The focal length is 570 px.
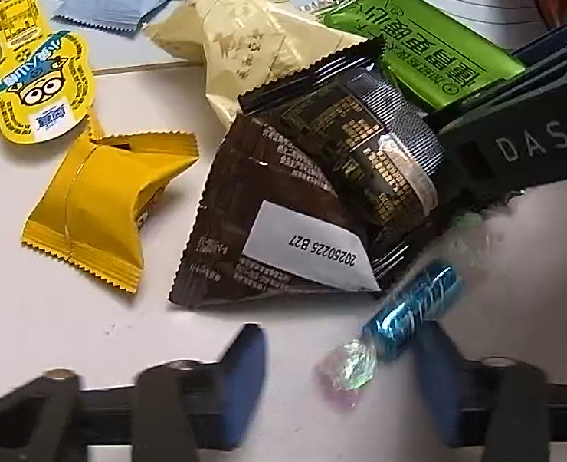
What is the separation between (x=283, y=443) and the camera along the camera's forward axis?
6.25 inches

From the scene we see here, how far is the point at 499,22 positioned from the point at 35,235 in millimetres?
222

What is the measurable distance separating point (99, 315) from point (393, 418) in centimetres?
10.0

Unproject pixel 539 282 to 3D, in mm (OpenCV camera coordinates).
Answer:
(84, 18, 177)

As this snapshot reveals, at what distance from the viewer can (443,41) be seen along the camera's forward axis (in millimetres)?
209

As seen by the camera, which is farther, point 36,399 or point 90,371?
point 90,371

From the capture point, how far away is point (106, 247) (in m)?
0.184

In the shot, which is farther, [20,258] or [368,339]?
[20,258]

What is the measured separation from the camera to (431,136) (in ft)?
0.577

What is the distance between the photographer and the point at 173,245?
0.196 metres

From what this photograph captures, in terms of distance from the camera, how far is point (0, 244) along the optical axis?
203 millimetres

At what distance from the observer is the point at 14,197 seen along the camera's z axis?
8.40 inches

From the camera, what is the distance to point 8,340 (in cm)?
18.2

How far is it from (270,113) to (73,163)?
7.1 centimetres

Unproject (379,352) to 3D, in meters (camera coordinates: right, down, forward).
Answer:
(0.028, 0.037, 0.168)

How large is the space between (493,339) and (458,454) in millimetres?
39

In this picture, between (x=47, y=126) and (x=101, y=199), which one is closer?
(x=101, y=199)
